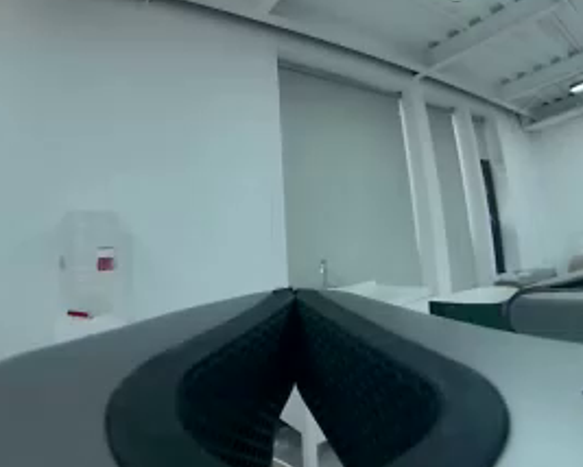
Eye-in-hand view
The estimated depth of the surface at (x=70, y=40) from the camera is 1.4 meters.
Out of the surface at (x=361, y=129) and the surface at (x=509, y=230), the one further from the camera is the surface at (x=509, y=230).
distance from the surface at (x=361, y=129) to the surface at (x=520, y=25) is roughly 1.7 meters
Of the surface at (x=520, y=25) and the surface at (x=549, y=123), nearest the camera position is the surface at (x=520, y=25).
